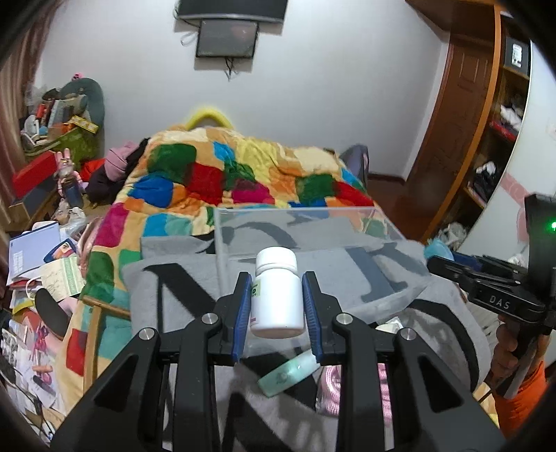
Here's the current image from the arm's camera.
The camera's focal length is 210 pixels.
Operator: Could you tell me how far apart the spot at 321,342 and the spot at 271,383 really are?
Robot: About 0.146 m, straight-line.
Operator: How far is the spot at 268,309 located from the spot at 316,296?
Robot: It's about 0.023 m.
Operator: closer one? the spot at 268,309 / the spot at 321,342
Robot: The spot at 321,342 is the nearer one.
Operator: Need depth of the spot at 258,326 from the camera.
Robot: I'd say 0.092 m.
